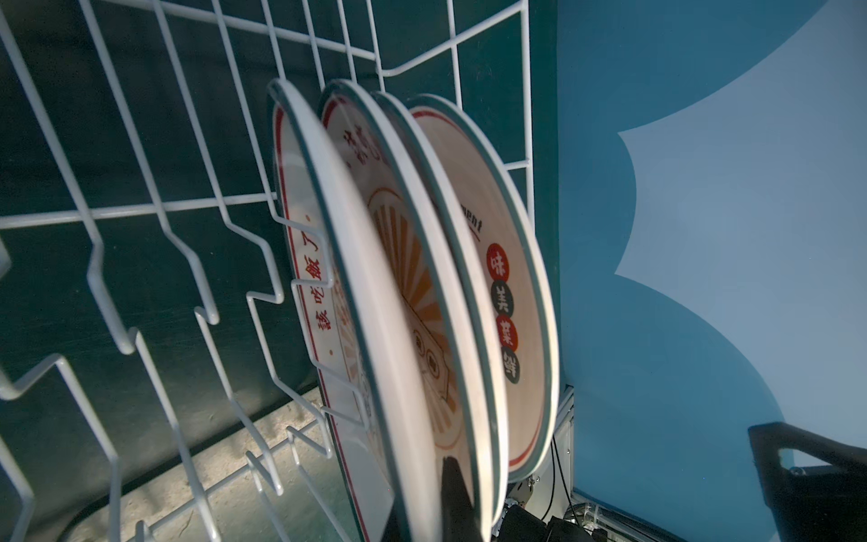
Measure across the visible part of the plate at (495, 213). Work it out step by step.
True span ≈ 12.0 cm
Edge pixels: (454, 105), (546, 446)
Span in pixels = sqrt((546 - 454)^2 + (446 - 105)^2) = 353 px
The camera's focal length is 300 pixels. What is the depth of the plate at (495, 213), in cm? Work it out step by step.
Distance from the camera = focal length * true span / span in pixels = 300 * 12.0 / 353 = 10.2 cm
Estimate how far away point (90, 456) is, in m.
0.151
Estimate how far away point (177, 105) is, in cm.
15.4
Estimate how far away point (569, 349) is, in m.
0.644
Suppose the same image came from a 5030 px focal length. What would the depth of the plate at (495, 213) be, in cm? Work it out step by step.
Distance from the camera = focal length * true span / span in pixels = 5030 * 12.0 / 353 = 171.0 cm
